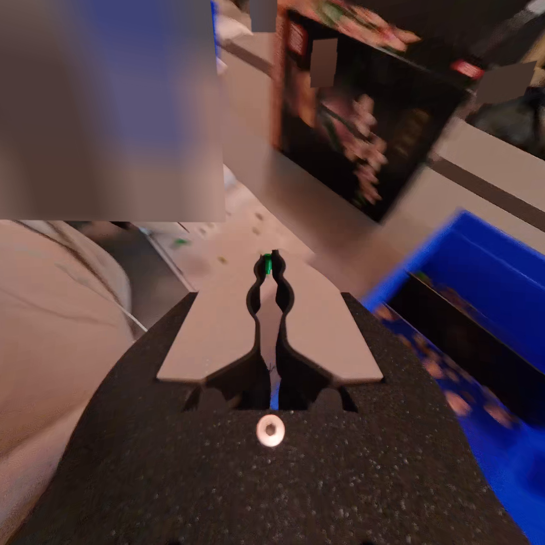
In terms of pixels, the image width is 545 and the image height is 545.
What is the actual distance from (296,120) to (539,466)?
490mm

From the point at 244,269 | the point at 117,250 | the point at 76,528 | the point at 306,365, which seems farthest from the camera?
the point at 117,250

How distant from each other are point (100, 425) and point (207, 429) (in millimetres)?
26

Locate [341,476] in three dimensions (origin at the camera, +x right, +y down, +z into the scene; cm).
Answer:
(1.3, 3.8, 4.3)

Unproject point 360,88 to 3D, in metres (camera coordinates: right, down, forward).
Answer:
(0.102, -0.213, 0.266)

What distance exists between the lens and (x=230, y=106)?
0.500 meters

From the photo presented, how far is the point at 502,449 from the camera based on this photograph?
0.233 metres

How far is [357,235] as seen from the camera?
36.3cm

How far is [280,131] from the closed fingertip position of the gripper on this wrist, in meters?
0.354

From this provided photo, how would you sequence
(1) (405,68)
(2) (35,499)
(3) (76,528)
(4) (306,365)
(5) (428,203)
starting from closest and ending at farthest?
(3) (76,528)
(4) (306,365)
(2) (35,499)
(1) (405,68)
(5) (428,203)

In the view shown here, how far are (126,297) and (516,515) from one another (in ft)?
1.420

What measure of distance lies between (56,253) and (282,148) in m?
0.376

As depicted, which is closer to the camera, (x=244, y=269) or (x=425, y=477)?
(x=425, y=477)

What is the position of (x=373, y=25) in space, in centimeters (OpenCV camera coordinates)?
(11.1, -27.1, 25.0)

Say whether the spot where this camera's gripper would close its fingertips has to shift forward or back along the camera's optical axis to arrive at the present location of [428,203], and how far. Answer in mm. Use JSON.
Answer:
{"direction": "forward", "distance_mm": 255}

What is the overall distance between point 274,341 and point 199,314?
0.217m

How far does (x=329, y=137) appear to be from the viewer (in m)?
0.338

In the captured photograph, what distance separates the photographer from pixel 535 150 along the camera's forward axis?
4.962 ft

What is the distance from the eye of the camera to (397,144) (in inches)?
10.78

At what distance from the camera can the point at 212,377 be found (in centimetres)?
6.4

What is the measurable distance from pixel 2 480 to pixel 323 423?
185 mm

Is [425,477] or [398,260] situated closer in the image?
[425,477]

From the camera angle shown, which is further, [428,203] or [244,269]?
[428,203]

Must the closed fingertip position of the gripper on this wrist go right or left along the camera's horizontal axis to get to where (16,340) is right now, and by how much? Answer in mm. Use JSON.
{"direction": "left", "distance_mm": 167}

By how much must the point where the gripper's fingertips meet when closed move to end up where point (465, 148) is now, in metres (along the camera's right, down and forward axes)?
(0.395, -0.242, 0.323)

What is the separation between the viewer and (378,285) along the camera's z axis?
12.81 inches

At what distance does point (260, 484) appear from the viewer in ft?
0.137
